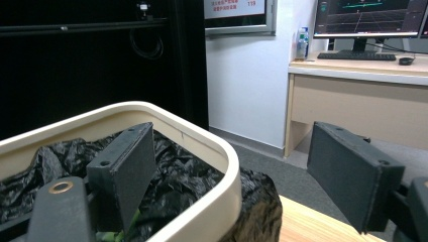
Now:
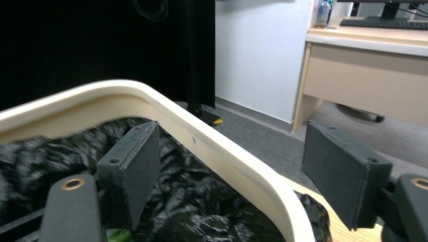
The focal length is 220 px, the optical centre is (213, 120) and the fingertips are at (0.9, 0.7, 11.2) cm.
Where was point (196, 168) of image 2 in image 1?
[183, 155]
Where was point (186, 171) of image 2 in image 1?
[177, 158]
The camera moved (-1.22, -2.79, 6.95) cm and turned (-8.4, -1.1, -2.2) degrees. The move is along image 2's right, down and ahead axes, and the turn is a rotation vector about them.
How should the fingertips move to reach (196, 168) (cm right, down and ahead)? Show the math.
Match in image 1: (183, 155)
Lens distortion: small
With the camera's turn undone = (183, 155) rotated by (8.4, 1.1, 2.2) degrees = (187, 121)
Disparity in y = 121 − 168 = -47 px
Pixels from centre = 121 − 120 = 1 px
Depth = (focal length × move down − pixels from centre × move ahead) / disparity = (220 × (-2.79) − 1 × 6.95) / (-47) = (-613.8 − 6.95) / (-47) = -620.75 / (-47) = 13.2 cm
Right of the camera = (x − centre x) × depth / focal length = (196 − 213) × 13.2 / 220 = -1.0 cm
Down from the camera = (y − centre y) × depth / focal length = (168 − 120) × 13.2 / 220 = 2.9 cm
Offset = (right, down, depth) − fingertips = (-1.0, 2.9, 13.2) − (0.9, 0.7, 11.2) = (-1.9, 2.2, 2.0) cm
Between the fingers? no
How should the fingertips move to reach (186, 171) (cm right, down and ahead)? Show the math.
Match in image 1: (177, 158)
Lens distortion: small
With the camera's turn undone = (177, 158) rotated by (8.4, 1.1, 2.2) degrees = (181, 124)
Disparity in y = 124 − 171 = -47 px
Pixels from centre = 124 − 120 = 4 px
Depth = (focal length × move down − pixels from centre × move ahead) / disparity = (220 × (-2.79) − 4 × 6.95) / (-47) = (-613.8 − 27.8) / (-47) = -641.6 / (-47) = 13.7 cm
Right of the camera = (x − centre x) × depth / focal length = (186 − 213) × 13.7 / 220 = -1.7 cm
Down from the camera = (y − centre y) × depth / focal length = (171 − 120) × 13.7 / 220 = 3.2 cm
Offset = (right, down, depth) − fingertips = (-1.7, 3.2, 13.7) − (0.9, 0.7, 11.2) = (-2.6, 2.5, 2.5) cm
Between the fingers? no
